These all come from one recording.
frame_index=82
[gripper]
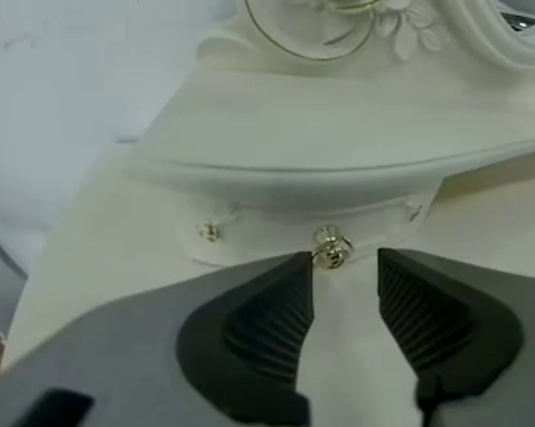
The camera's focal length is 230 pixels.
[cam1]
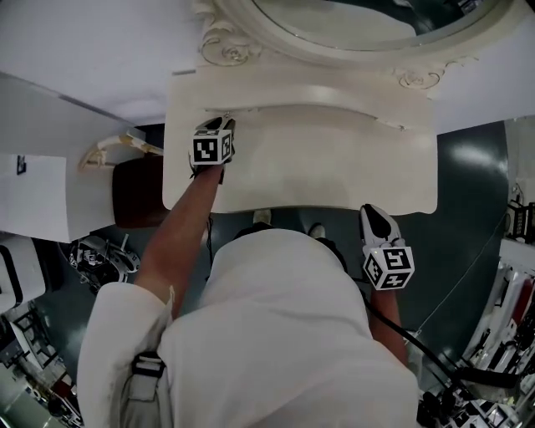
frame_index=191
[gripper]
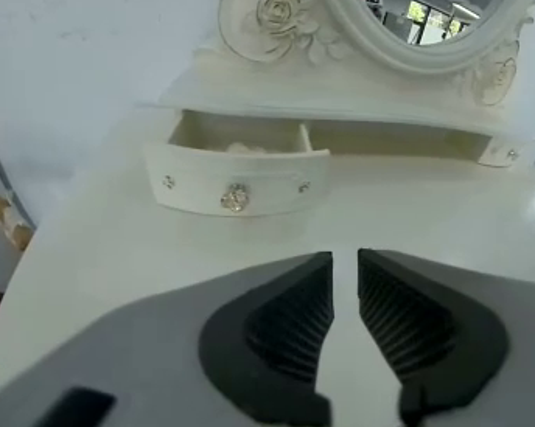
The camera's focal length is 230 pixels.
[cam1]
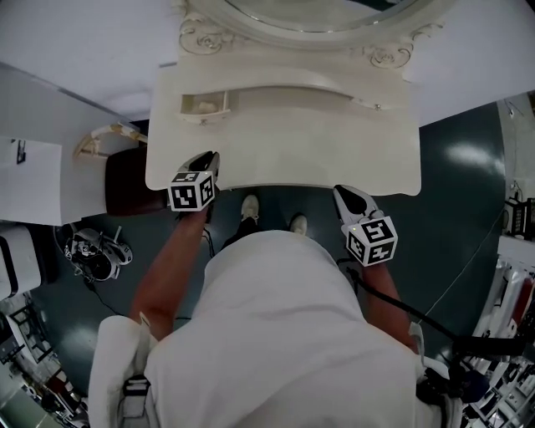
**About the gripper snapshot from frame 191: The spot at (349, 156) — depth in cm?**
36.4cm

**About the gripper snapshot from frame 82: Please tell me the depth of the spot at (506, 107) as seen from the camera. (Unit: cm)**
19.5cm

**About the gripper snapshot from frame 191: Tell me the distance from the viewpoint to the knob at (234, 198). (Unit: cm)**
25.0cm

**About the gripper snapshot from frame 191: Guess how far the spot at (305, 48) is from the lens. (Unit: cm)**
30.8cm

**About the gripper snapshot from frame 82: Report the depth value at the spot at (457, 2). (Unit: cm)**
11.2cm

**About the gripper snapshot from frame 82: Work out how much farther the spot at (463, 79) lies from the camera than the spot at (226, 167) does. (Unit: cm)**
8.5cm

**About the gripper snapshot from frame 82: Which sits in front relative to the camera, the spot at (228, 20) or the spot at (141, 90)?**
the spot at (228, 20)

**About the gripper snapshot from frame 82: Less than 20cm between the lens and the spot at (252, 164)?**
yep

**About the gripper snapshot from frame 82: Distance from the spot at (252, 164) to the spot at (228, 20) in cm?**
15.2cm

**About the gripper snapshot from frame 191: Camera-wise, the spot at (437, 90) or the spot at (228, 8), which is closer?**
the spot at (228, 8)

